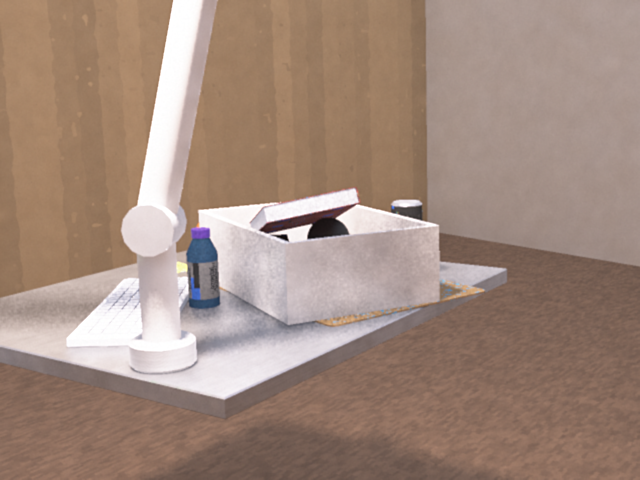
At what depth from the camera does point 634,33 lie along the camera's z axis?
4.70m

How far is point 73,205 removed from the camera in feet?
14.99

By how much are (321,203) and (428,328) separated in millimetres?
2444

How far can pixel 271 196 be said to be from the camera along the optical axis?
5.28m

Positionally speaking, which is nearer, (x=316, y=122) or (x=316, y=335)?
(x=316, y=335)

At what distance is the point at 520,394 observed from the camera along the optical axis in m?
3.05

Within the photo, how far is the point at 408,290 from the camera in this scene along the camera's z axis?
1440 mm

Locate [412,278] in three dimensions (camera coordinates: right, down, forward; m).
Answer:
(0.142, 0.059, 1.439)

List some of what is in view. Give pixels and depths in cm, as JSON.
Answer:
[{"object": "book", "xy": [304, 211], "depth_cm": 146.7}]

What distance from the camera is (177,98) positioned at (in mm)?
1114

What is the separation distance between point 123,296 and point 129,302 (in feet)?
0.14

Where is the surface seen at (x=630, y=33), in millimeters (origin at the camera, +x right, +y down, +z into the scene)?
(1563, -1039, 4716)

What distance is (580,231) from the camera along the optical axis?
5123mm

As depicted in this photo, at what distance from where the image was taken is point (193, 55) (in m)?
1.11

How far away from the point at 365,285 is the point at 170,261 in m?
0.35

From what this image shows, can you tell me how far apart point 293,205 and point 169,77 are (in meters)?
0.40

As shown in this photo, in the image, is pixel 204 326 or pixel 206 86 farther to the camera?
pixel 206 86

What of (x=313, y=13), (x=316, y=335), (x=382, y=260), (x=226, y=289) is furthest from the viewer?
(x=313, y=13)
